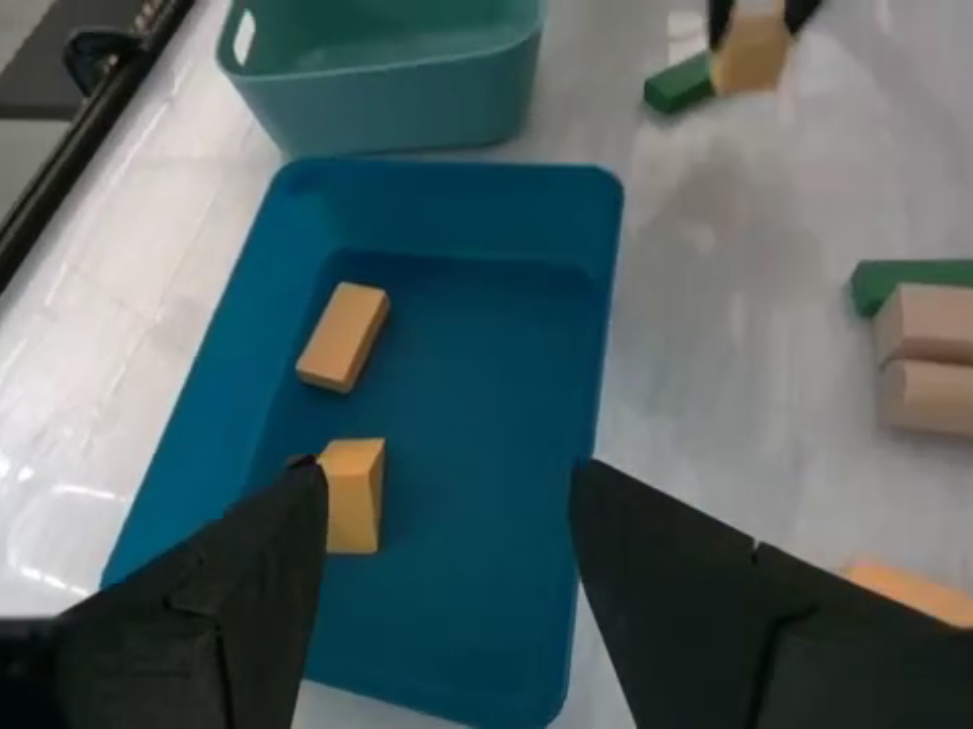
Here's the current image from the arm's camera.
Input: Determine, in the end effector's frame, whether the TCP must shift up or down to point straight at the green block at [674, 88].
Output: Up.
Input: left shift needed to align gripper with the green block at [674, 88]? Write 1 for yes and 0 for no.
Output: 0
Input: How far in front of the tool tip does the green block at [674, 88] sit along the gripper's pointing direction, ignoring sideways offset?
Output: About 13.9 inches.
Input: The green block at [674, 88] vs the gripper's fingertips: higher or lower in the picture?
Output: Higher.
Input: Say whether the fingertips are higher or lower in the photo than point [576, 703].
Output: Higher.
